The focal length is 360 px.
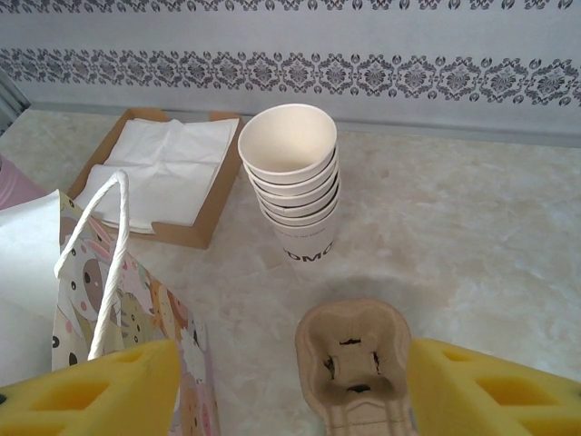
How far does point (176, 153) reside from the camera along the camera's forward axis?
1.765 ft

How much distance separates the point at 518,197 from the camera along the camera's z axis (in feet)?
1.554

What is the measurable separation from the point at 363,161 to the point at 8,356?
18.38 inches

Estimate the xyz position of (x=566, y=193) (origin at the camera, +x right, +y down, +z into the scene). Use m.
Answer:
(0.365, -0.038, 0.468)

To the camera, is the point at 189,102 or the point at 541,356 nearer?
the point at 541,356

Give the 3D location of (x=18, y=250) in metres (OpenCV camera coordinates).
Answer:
(-0.183, 0.019, 0.237)

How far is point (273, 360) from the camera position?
15.66 inches

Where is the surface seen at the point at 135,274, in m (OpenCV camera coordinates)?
(-0.117, 0.040, 0.268)

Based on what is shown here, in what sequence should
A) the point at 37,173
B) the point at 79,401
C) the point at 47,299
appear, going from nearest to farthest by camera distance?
the point at 79,401
the point at 47,299
the point at 37,173

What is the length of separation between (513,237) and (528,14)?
0.269 meters

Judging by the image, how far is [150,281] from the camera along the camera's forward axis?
0.294 meters

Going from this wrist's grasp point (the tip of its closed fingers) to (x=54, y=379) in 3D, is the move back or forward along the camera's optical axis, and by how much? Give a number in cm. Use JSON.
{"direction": "back", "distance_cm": 2.4}

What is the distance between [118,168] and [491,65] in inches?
21.74

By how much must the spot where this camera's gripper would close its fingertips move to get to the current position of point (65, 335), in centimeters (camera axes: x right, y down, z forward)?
(-10.3, 1.7, 6.8)

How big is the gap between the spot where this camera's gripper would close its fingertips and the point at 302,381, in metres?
0.241

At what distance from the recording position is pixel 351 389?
0.335m

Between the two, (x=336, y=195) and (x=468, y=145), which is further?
(x=468, y=145)

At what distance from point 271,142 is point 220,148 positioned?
206 millimetres

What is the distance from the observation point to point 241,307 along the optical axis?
0.437m

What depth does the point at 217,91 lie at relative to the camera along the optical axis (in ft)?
2.077

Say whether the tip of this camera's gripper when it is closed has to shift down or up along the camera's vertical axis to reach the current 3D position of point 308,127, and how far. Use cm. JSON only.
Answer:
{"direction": "up", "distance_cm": 12.5}

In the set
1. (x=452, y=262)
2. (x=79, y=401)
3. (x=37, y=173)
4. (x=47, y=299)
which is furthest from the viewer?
(x=37, y=173)

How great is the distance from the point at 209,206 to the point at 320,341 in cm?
23.4

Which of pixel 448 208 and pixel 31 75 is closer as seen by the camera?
pixel 448 208

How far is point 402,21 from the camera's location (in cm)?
46.5

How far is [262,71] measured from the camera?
1.893 feet

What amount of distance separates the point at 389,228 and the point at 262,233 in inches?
6.72
